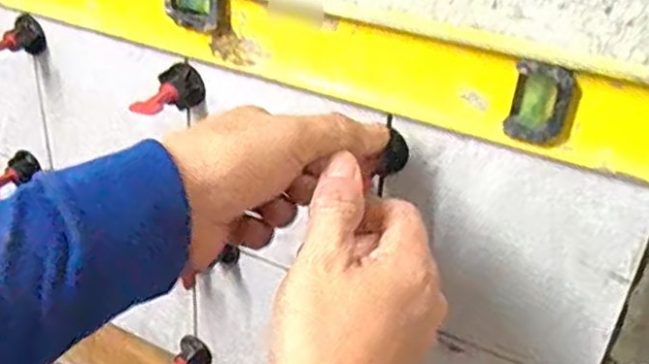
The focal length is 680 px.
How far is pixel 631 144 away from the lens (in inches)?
13.73

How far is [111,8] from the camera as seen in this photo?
471 mm

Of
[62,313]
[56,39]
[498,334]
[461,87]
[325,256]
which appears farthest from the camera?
[56,39]

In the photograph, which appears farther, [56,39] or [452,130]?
[56,39]

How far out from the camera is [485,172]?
388mm

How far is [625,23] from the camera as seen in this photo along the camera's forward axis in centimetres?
33.9

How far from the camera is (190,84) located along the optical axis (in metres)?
0.46

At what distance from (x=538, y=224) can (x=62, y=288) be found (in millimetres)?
256

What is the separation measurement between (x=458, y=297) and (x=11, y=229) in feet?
0.92

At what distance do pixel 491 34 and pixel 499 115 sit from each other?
44mm

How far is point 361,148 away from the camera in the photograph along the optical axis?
1.185 ft

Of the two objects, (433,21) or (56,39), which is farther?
(56,39)

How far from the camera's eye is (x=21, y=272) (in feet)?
0.84

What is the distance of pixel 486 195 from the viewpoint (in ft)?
1.29

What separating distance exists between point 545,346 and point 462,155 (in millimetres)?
134

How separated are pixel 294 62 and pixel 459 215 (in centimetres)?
13.8

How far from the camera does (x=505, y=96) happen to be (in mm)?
368

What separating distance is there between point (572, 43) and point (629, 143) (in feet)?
0.19

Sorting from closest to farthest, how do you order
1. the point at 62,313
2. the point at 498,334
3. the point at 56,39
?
1. the point at 62,313
2. the point at 498,334
3. the point at 56,39

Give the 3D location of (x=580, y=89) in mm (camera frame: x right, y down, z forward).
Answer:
(129, -47, 349)

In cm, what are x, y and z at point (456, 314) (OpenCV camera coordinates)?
(8.5, 8.6, 44.9)

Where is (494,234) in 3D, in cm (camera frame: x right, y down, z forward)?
(9.9, 3.1, 40.5)

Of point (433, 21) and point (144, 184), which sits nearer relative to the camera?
point (144, 184)
